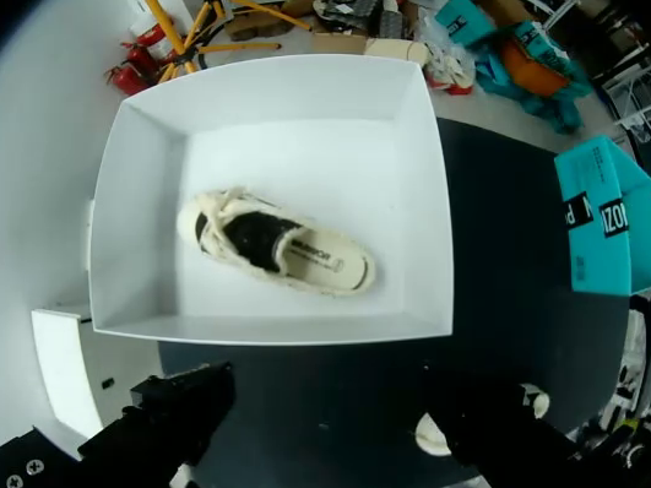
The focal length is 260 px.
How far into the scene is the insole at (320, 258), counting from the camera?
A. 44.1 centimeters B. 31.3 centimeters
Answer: B.
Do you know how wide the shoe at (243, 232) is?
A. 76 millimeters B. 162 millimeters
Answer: A.
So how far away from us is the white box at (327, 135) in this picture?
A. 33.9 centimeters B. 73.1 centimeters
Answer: A.
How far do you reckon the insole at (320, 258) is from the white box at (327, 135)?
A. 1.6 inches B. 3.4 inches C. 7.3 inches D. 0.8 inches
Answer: C.
